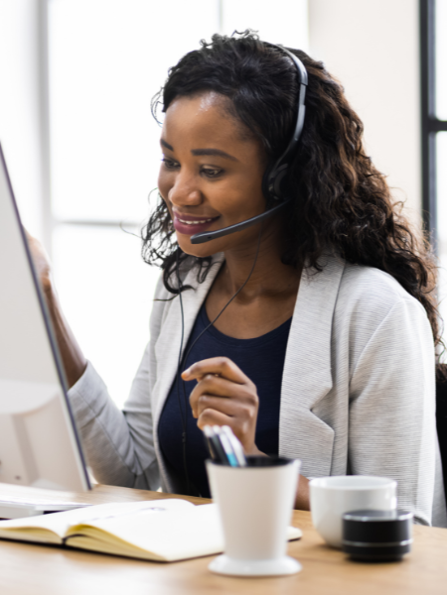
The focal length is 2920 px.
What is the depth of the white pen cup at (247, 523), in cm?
323.3
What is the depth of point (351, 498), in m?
3.35
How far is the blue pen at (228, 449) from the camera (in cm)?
325.1
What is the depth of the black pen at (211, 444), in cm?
326.6
